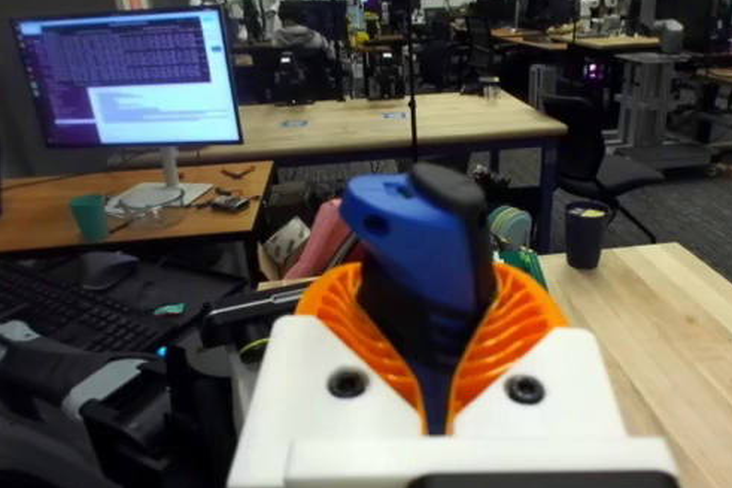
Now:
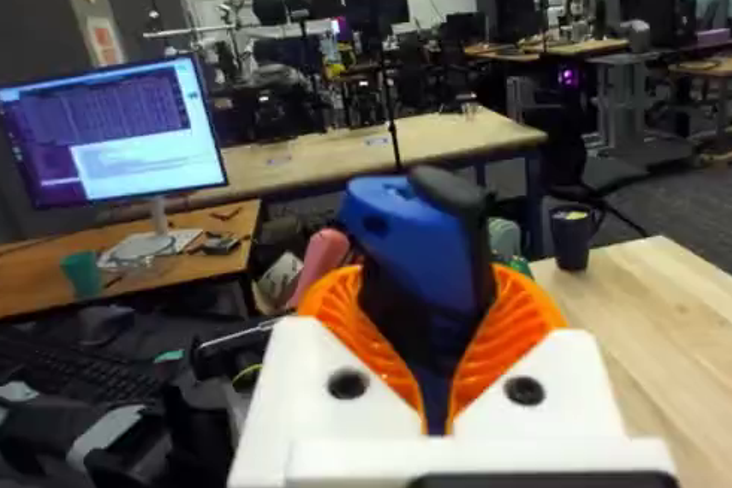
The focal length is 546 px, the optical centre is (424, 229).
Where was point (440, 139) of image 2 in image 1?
[458, 120]
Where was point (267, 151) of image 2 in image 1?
[283, 113]
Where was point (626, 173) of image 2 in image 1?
[641, 175]
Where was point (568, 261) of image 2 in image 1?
[580, 259]
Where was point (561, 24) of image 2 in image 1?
[592, 16]
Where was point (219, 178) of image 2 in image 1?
[234, 135]
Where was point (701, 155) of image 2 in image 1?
[718, 165]
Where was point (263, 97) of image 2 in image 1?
[284, 58]
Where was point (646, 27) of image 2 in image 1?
[679, 28]
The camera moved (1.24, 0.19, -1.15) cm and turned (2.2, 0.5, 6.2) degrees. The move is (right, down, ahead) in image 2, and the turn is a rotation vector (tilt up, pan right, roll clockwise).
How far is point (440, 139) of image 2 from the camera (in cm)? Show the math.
Match in image 1: (458, 120)
Lens distortion: small
With the camera's turn undone = (458, 120) rotated by (-2.2, -0.5, -6.2) degrees = (442, 139)
Shift in x = 442 - 440 = 2 px, too small to triangulate
Depth ≈ 252.5 cm
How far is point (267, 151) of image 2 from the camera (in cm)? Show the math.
Match in image 1: (283, 113)
Lens distortion: small
With the camera's turn undone = (283, 113) rotated by (-2.2, -0.5, -6.2) degrees = (268, 150)
Shift in x = 268 - 267 = 1 px, too small to triangulate
Depth ≈ 274.1 cm
